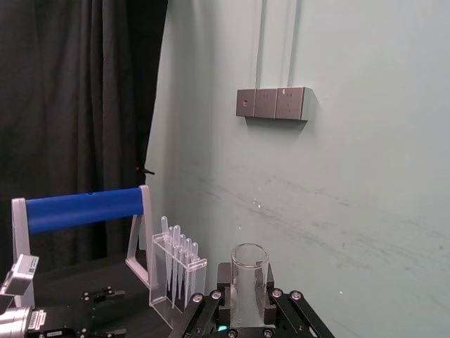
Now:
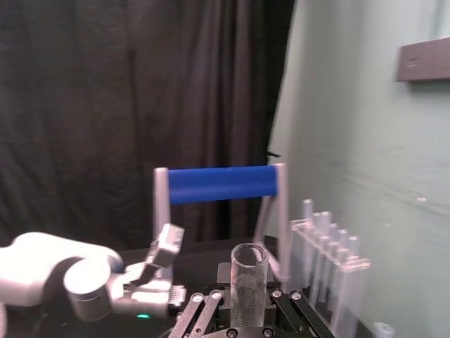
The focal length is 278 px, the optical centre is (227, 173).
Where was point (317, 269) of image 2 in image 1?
[174, 273]
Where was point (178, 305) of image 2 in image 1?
[38, 328]
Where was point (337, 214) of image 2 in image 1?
[206, 222]
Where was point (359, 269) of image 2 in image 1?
[199, 267]
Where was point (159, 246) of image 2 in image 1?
[12, 276]
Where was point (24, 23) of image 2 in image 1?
out of view
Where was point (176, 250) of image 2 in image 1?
[31, 277]
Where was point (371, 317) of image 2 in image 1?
hidden
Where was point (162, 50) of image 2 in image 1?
[19, 66]
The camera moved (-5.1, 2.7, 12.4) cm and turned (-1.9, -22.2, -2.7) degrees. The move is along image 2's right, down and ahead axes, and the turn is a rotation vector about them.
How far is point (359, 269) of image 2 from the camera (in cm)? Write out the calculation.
In image 1: (199, 267)
Lens distortion: small
With the camera's turn undone = (199, 267) rotated by (1.9, 22.2, 2.7) degrees = (304, 261)
Shift in x = 304 − 359 = -55 px
Pixels from centre = 304 − 227 = 77 px
Depth = (focal length × move right − pixels from centre × move ahead) ÷ shift = (278 × (-5.1) − 77 × 12.4) ÷ (-55) = (-1417.8 − 954.8) ÷ (-55) = -2372.6 ÷ (-55) = 43.1 cm
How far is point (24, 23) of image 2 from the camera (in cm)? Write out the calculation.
In image 1: out of view, so can't triangulate
Depth by eye ≈ 102.1 cm
